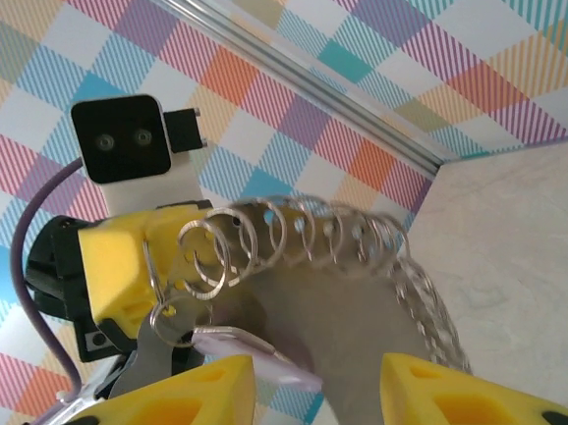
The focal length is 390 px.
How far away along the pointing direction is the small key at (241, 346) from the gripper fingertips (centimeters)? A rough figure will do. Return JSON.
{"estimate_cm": 2}
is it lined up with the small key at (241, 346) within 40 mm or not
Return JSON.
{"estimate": true}
